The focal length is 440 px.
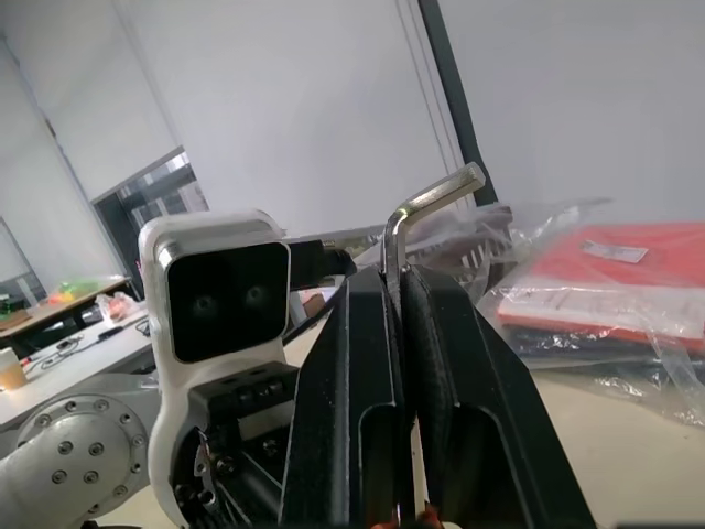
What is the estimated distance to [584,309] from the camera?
0.370 metres

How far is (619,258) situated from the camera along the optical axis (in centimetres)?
43.6

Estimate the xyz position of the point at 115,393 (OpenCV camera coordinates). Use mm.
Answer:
(-107, 60, 199)

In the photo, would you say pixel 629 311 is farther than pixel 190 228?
Yes

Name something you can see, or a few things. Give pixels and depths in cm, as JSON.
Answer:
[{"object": "loose hex key", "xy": [424, 211], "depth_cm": 9.2}]

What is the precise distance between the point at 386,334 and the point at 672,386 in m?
0.327

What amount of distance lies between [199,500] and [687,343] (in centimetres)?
33.2

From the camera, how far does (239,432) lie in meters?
0.133

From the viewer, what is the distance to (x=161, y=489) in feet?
0.490

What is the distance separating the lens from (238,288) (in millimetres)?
145

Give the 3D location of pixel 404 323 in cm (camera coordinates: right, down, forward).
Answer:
(1.0, 1.1, 7.9)

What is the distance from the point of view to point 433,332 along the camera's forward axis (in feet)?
0.224

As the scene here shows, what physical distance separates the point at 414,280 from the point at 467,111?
975 mm

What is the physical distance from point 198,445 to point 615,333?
0.319 m

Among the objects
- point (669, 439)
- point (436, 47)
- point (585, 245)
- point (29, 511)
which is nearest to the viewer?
point (29, 511)

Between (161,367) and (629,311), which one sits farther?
(629,311)

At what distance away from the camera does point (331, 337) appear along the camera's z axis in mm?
71

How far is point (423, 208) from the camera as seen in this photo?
0.091 m
